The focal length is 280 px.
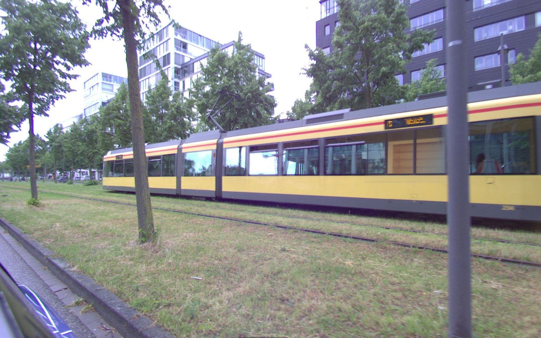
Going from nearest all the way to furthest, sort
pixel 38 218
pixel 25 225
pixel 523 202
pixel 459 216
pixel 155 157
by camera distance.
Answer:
pixel 523 202, pixel 459 216, pixel 25 225, pixel 38 218, pixel 155 157

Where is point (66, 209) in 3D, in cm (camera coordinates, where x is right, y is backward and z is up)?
(-805, -1130, -164)

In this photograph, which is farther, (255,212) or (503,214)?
(255,212)

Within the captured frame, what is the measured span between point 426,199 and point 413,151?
128 centimetres

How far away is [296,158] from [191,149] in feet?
18.1

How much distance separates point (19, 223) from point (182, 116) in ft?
64.0

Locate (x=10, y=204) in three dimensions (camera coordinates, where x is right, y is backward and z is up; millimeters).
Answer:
(-11777, -12932, -1654)

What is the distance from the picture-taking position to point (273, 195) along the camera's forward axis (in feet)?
35.4

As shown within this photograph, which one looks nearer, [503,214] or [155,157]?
[503,214]

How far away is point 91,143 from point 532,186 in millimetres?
44976

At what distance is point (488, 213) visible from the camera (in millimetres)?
6475

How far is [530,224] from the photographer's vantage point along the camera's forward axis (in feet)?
21.0

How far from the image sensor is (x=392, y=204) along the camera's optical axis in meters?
7.86

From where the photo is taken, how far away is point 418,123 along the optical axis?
753 centimetres

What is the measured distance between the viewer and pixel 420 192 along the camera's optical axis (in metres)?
7.42

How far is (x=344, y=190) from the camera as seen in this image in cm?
883

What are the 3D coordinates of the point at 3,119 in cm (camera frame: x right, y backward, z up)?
(-2231, -2386, 400)

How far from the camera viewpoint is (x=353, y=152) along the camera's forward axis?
28.6ft

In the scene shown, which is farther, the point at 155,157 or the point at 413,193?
the point at 155,157

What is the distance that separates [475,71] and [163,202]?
14493 mm

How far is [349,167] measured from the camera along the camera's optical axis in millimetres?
8707

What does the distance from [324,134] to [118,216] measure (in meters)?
7.36

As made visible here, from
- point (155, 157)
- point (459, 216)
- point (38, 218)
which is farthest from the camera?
point (155, 157)
